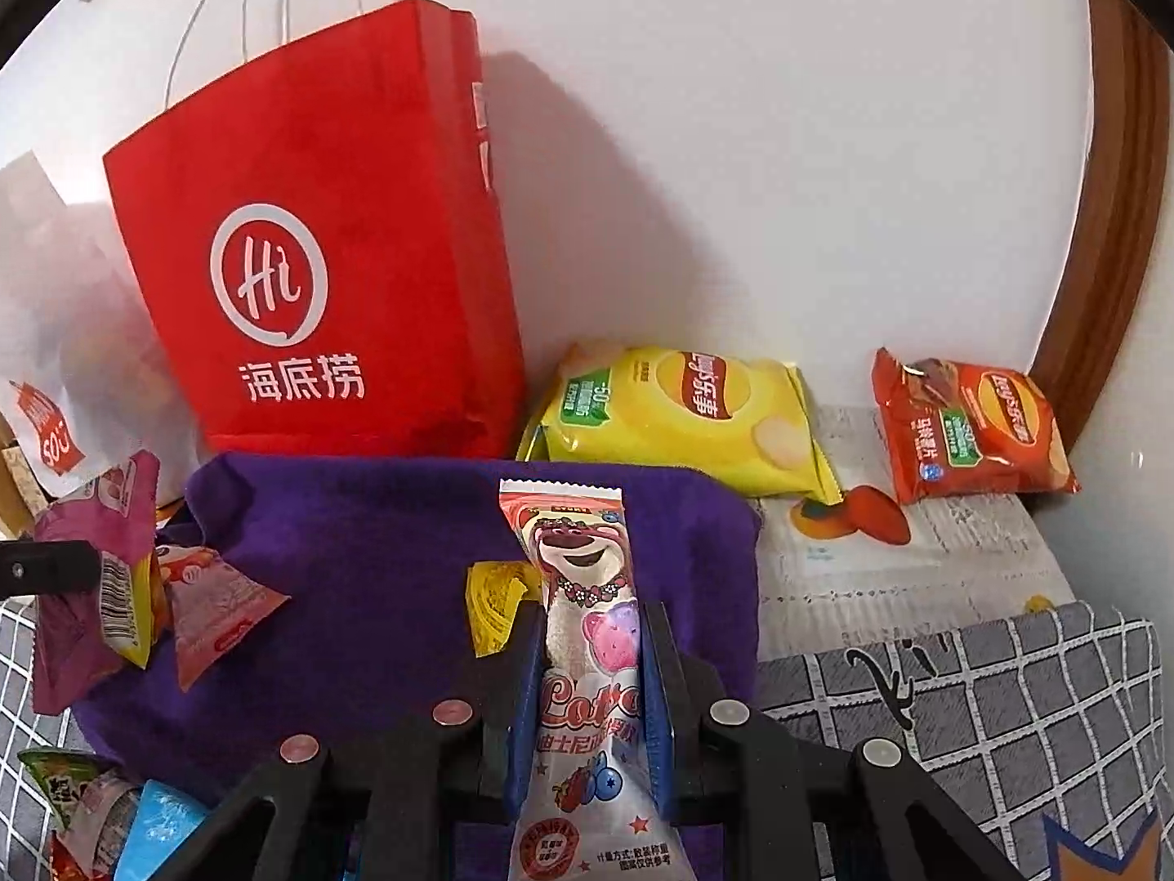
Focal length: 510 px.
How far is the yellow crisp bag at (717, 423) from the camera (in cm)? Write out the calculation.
Real size ~ 16.4 cm
Edges: (545, 402), (815, 435)
Size in pixels = sqrt((815 - 545)**2 + (435 - 402)**2) = 272 px
Depth = focal length * real size / size in pixels = 510 * 16.4 / 272 = 30.8 cm
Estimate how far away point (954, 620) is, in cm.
21.0
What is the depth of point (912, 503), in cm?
28.5
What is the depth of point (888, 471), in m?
0.309
